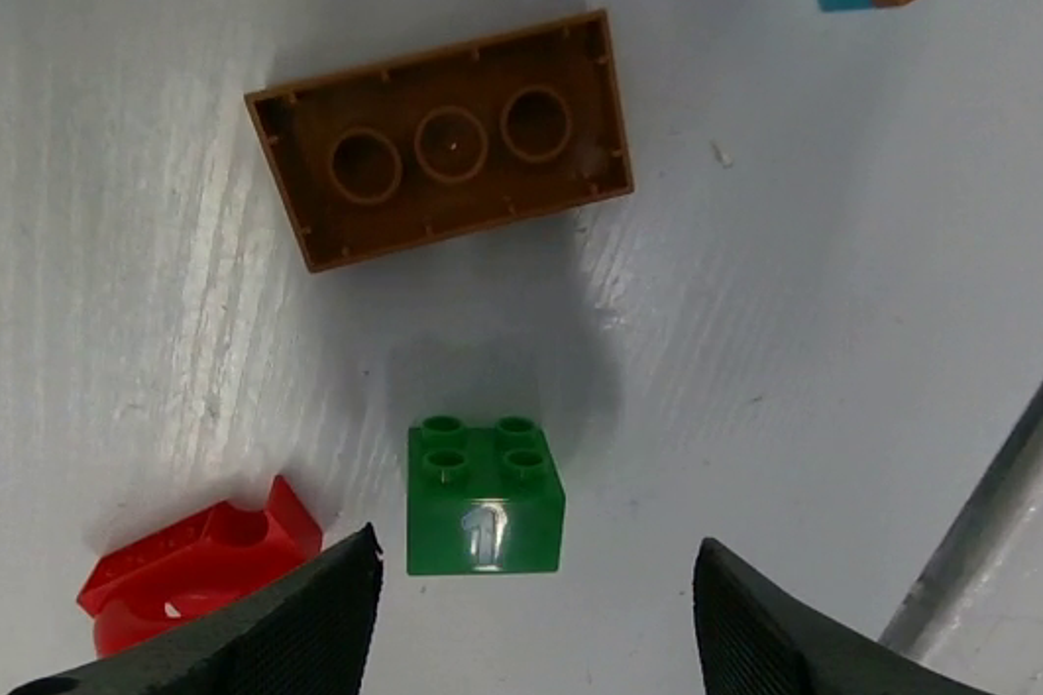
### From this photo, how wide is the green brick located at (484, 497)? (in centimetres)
3.1 centimeters.

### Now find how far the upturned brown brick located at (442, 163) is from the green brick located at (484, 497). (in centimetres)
6.4 centimeters.

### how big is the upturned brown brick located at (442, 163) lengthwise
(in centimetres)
6.4 centimeters.

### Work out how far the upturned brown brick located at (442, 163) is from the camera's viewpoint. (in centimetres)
14.2 centimeters.

